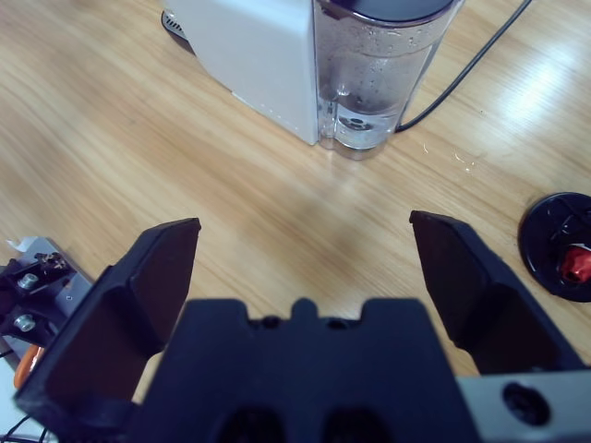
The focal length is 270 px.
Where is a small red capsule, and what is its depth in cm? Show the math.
Location: (578, 263)
Edges: (575, 247), (575, 281)
Size in the image = 281 - 247 = 34 px
Actual size ≈ 3.0 cm
Distance = focal length × actual size / size in the image = 270 × 3.0 / 34 = 23.8 cm
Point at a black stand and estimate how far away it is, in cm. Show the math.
Location: (550, 240)
Edges: (554, 195), (554, 294)
Size in the image = 294 - 195 = 99 px
Actual size ≈ 10.0 cm
Distance = focal length × actual size / size in the image = 270 × 10.0 / 99 = 27.3 cm
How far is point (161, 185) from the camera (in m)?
0.320
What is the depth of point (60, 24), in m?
0.386
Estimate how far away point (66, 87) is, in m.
0.360
